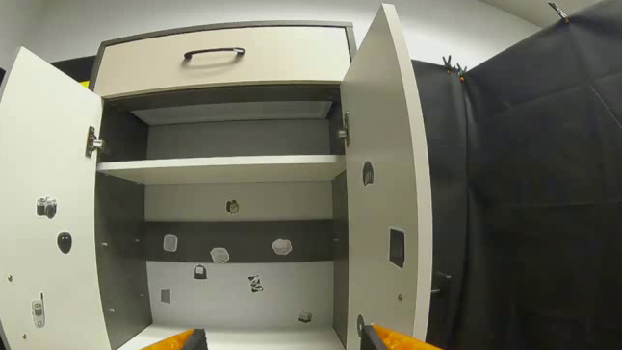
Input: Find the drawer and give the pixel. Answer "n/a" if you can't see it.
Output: 220,59
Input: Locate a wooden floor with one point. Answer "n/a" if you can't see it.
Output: n/a
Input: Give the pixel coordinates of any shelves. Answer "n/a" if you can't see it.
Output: 220,169
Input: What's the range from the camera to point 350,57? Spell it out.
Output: one hundred seventy-six millimetres
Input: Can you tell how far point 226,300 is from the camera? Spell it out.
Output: two hundred thirty-two millimetres
